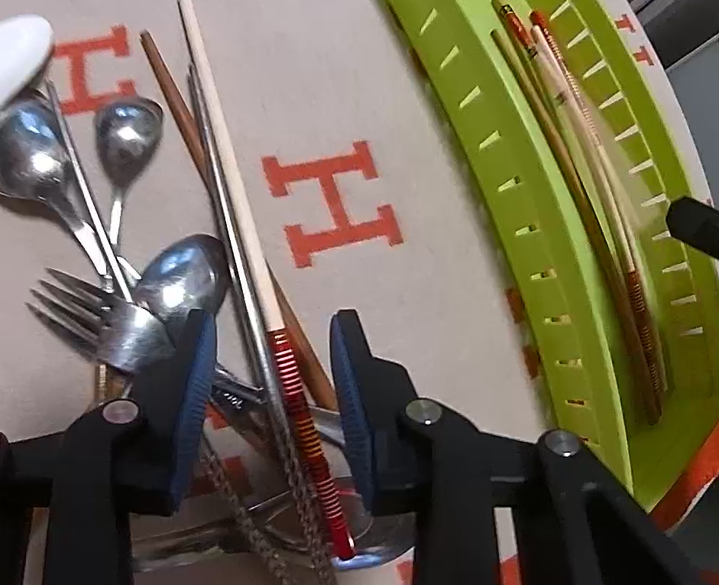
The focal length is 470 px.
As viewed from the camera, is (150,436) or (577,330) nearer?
(150,436)

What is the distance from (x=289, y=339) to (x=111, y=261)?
6.9cm

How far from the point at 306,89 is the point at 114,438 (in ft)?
0.525

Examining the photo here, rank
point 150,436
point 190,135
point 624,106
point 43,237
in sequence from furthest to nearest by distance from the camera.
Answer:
point 624,106 > point 190,135 > point 43,237 > point 150,436

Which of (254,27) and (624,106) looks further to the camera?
(624,106)

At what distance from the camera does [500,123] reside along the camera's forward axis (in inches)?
7.01

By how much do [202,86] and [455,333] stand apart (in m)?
0.144

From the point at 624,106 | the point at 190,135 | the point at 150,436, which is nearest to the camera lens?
the point at 150,436

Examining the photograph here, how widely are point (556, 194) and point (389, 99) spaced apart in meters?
0.086

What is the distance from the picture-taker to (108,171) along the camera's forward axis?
0.490 ft

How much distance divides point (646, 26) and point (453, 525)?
2.420ft

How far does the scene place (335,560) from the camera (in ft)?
0.510

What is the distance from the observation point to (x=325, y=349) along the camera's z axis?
0.176 meters

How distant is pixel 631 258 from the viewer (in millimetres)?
236

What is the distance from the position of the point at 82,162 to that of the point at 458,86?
0.529ft

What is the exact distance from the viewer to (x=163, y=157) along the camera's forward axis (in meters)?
0.160

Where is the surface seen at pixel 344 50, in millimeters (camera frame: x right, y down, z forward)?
(-4, -108, 192)

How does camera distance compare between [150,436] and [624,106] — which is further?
[624,106]

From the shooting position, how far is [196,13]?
0.168 metres

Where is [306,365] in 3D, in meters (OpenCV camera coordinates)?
(-0.019, 0.027, 0.171)

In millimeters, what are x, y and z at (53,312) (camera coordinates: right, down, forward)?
(-106, 12, 141)

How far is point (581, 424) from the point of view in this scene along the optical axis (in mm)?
195

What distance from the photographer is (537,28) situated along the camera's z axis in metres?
0.233
